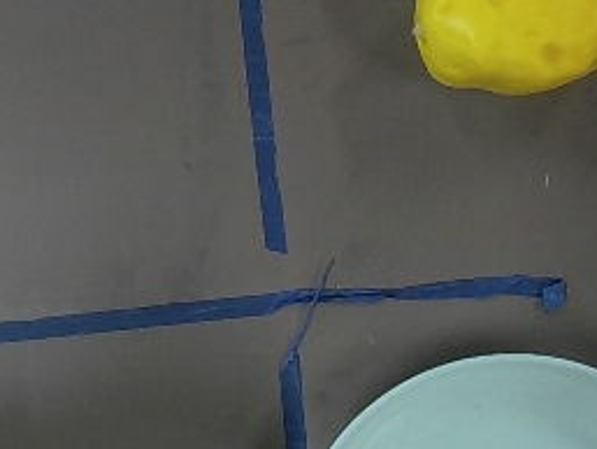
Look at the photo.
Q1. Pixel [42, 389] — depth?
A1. Relative to the camera, pixel [42, 389] sits at a depth of 50.7 cm.

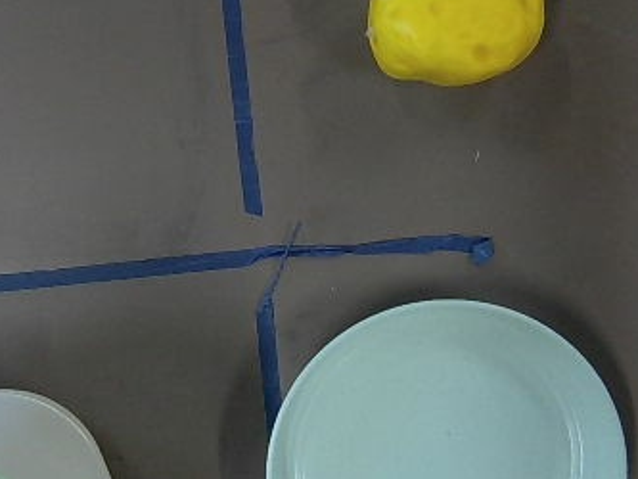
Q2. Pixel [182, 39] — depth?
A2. Relative to the camera, pixel [182, 39] sits at a depth of 49.1 cm.

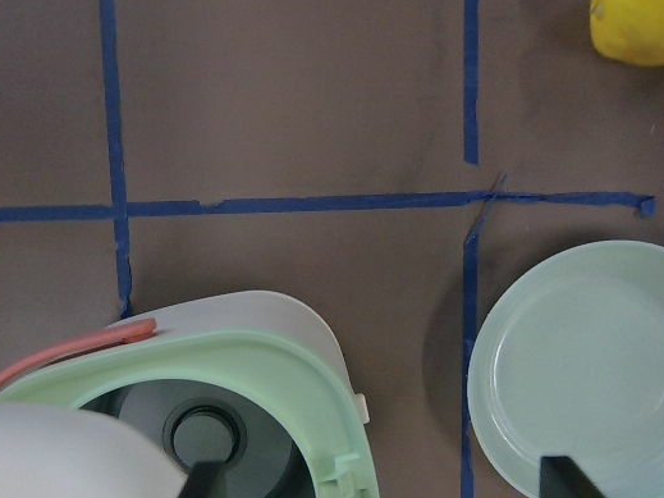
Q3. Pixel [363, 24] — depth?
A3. Relative to the camera, pixel [363, 24] sits at a depth of 40.2 cm.

